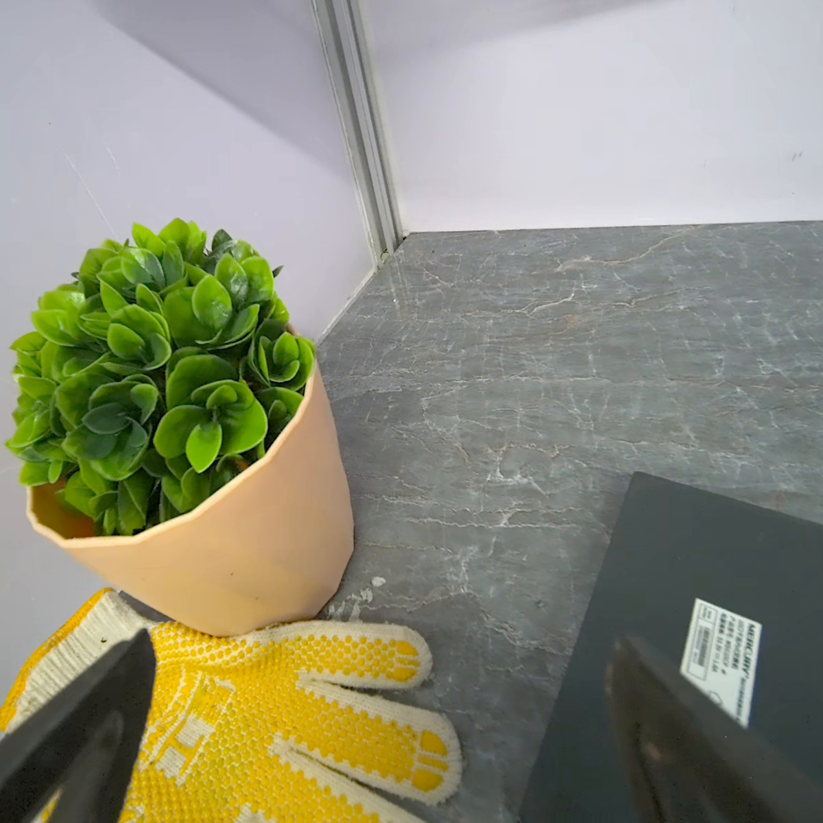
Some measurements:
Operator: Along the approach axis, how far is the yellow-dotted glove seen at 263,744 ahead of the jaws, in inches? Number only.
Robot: 2.6
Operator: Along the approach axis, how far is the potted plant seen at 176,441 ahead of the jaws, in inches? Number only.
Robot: 3.9
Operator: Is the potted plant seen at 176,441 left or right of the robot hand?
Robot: left
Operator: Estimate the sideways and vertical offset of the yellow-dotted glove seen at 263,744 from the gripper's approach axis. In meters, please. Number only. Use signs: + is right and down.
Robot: (-0.048, 0.139)
